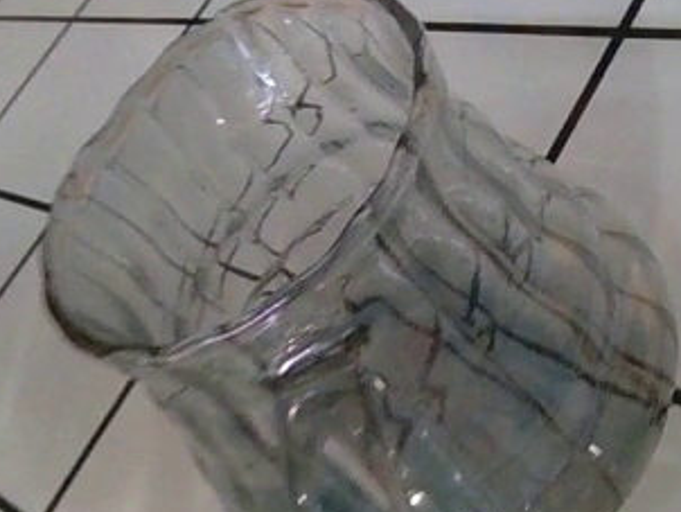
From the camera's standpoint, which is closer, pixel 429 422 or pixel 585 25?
pixel 429 422

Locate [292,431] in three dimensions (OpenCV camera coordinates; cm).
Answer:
(-0.7, 2.6, 12.8)

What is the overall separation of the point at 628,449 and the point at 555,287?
35mm

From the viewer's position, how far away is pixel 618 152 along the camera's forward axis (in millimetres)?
230

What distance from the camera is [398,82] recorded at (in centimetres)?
16.0

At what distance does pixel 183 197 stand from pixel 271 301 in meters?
0.063

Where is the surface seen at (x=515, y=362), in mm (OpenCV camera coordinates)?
(29, 17, 144)

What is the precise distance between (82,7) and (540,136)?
297 millimetres

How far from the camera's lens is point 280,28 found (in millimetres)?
172

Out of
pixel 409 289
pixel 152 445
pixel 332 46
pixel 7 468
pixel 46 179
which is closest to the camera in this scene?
pixel 409 289

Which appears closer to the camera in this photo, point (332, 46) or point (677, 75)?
point (332, 46)

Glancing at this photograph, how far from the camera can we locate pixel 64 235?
0.160 metres

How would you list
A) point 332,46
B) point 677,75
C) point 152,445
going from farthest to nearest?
point 152,445, point 677,75, point 332,46

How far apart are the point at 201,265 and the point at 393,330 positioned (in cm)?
6.3

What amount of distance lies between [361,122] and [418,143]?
0.165ft

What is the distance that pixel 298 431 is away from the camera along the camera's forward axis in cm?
12.7

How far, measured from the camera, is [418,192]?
5.09 inches

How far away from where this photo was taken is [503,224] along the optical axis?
147 mm

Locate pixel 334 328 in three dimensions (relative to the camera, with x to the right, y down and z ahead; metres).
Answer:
(-0.001, 0.010, 0.127)

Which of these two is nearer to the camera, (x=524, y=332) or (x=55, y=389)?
(x=524, y=332)

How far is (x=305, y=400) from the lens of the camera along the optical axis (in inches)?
5.03

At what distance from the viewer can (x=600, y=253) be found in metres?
0.167
